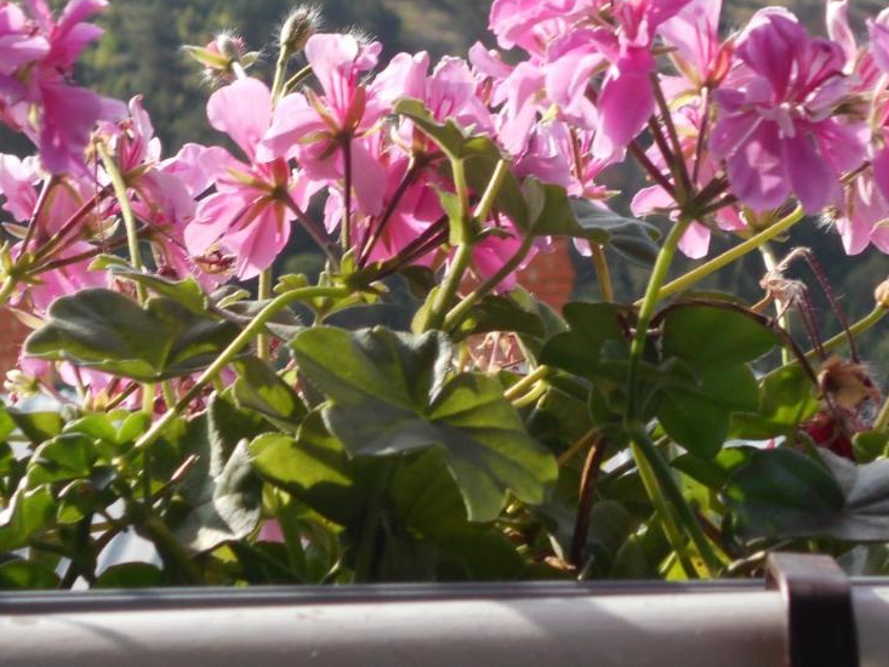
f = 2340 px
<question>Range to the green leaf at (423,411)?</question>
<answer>Approx. 53.1 centimetres</answer>
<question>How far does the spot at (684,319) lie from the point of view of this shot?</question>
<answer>Approx. 55.3 centimetres</answer>
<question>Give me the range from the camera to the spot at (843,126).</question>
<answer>Approx. 55.5 centimetres</answer>
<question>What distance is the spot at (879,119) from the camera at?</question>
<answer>Approx. 55.6 centimetres</answer>
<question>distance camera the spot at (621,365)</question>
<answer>Approx. 53.5 centimetres</answer>
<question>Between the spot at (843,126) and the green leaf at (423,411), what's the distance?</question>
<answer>Approx. 12.1 centimetres</answer>
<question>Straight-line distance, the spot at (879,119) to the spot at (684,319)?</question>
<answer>Approx. 6.7 centimetres</answer>
